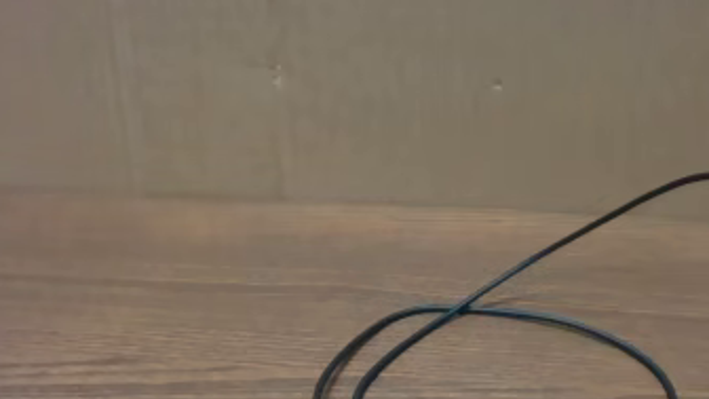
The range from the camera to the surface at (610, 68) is 22.2 in.
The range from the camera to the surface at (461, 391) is 15.3 in.
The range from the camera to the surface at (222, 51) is 24.3 in.
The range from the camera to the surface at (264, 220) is 24.3 in.
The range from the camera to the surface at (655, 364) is 15.8 in.
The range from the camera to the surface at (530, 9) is 22.0 in.
